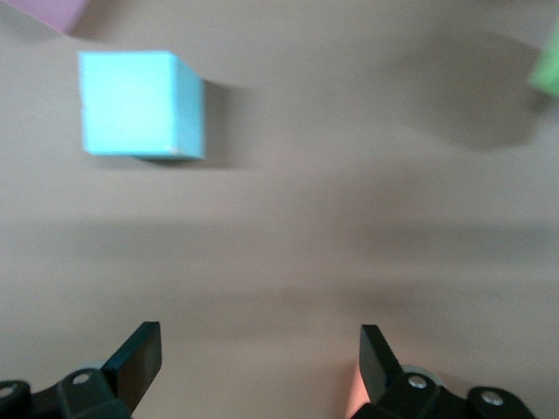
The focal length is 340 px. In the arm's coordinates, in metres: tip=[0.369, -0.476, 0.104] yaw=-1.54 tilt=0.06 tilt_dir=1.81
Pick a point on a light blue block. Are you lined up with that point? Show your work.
Light blue block: at (142, 98)
Spot straight below the gripper: (278, 275)
Gap right in the picture ≈ -0.078 m
Gap up in the picture ≈ 0.130 m
Picture right, in the arm's axes = (cos(yaw), sin(yaw)) = (cos(-1.54), sin(-1.54)) = (0.031, -1.000)
Picture up, in the arm's axes = (-sin(yaw), cos(yaw)) = (1.000, 0.031)
Move = gap right × picture right + gap up × picture up = -0.078 × (0.031, -1.000) + 0.130 × (1.000, 0.031) = (0.128, 0.082) m
New position = tip + move = (0.369, -0.476) + (0.128, 0.082) = (0.497, -0.394) m
Length of the move = √(0.128² + 0.082²) = 0.152 m
Lined up (within 0.02 m)? 0.152 ≥ 0.02, so no
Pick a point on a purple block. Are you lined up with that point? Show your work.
Purple block: at (61, 15)
Spot straight below the gripper: (278, 275)
Gap right in the picture ≈ -0.159 m
Gap up in the picture ≈ 0.204 m
Picture right, in the arm's axes = (cos(yaw), sin(yaw)) = (cos(-1.54), sin(-1.54)) = (0.031, -1.000)
Picture up, in the arm's axes = (-sin(yaw), cos(yaw)) = (1.000, 0.031)
Move = gap right × picture right + gap up × picture up = -0.159 × (0.031, -1.000) + 0.204 × (1.000, 0.031) = (0.199, 0.165) m
New position = tip + move = (0.369, -0.476) + (0.199, 0.165) = (0.568, -0.311) m
Length of the move = √(0.199² + 0.165²) = 0.259 m
Lined up (within 0.02 m)? 0.259 ≥ 0.02, so no
